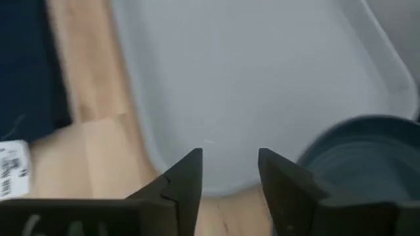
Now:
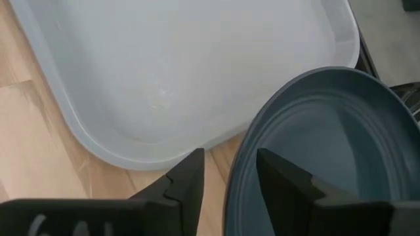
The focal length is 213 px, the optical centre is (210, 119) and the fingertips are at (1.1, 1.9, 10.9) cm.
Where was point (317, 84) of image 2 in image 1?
[363, 129]
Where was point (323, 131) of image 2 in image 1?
[372, 175]
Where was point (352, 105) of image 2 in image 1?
[403, 152]
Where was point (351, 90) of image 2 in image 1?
[401, 137]
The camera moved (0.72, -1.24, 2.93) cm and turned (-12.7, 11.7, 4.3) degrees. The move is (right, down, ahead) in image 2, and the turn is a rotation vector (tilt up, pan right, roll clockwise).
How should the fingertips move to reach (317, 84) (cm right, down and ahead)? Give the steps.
In image 1: (363, 129)
Lens distortion: small, but there's too little parallax to triangulate reliably
Depth ~ 15.1 cm
Right of the camera = (x - centre x) * depth / focal length = (317 - 210) * 15.1 / 213 = 7.6 cm
Down from the camera = (y - centre y) * depth / focal length = (84 - 119) * 15.1 / 213 = -2.5 cm
From the fingertips = (right, down, depth) - fingertips = (7.6, -2.5, 15.1) - (1.1, 1.9, 10.9) = (6.5, -4.4, 4.2) cm
Would the fingertips close on that exact spot? no
